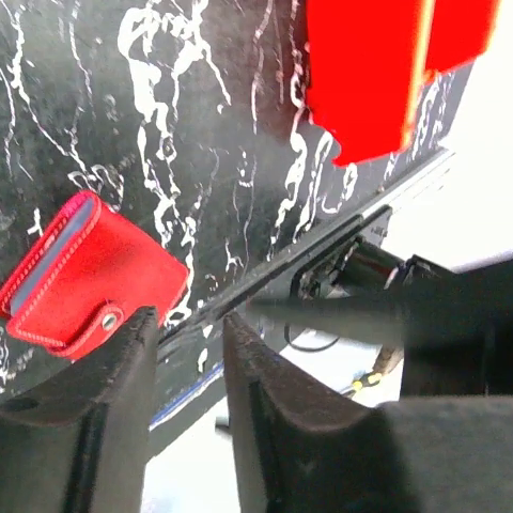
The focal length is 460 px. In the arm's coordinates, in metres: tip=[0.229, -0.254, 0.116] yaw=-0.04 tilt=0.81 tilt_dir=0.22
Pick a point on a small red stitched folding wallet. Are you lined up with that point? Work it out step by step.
Small red stitched folding wallet: at (97, 271)
Where the gripper would land if lowered vertically: (23, 197)
Error right in the image ≈ 0.021 m
Error up in the image ≈ -0.046 m
Image right, in the arm's axes = (cos(yaw), sin(yaw)) = (cos(-0.04), sin(-0.04)) = (0.999, -0.040)
Image up, in the arm's axes = (-sin(yaw), cos(yaw)) = (0.040, 0.999)
Move = error right × image right + error up × image up = 0.021 × (0.999, -0.040) + (-0.046) × (0.040, 0.999) = (0.019, -0.047) m
Target = tip + move = (0.229, -0.254) + (0.019, -0.047) = (0.248, -0.301) m
Length of the move = √(0.019² + (-0.047)²) = 0.051 m
Lined up (within 0.02 m)? 0.051 ≥ 0.02, so no
